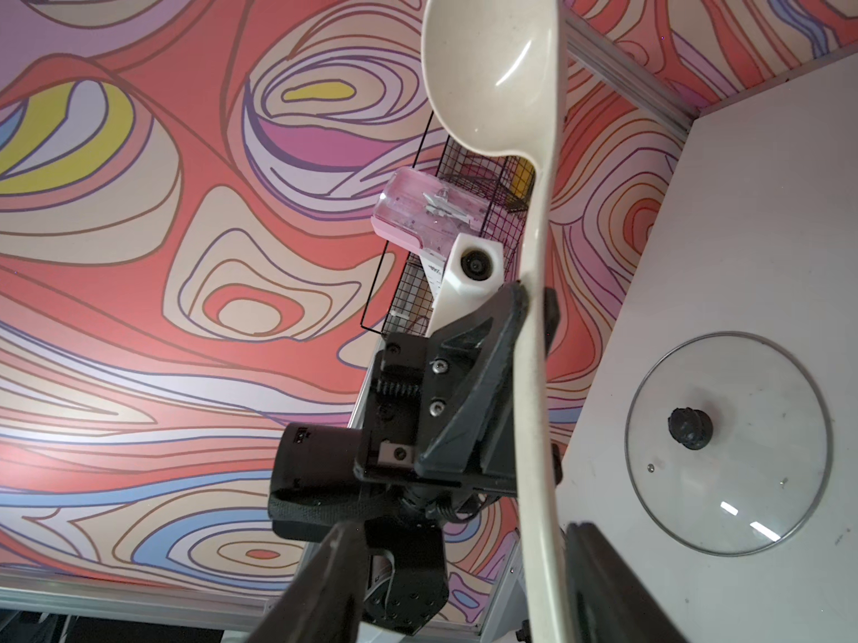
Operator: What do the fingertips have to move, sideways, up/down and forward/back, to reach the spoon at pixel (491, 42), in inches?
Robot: 0.3 in right; 4.9 in up; 6.3 in forward
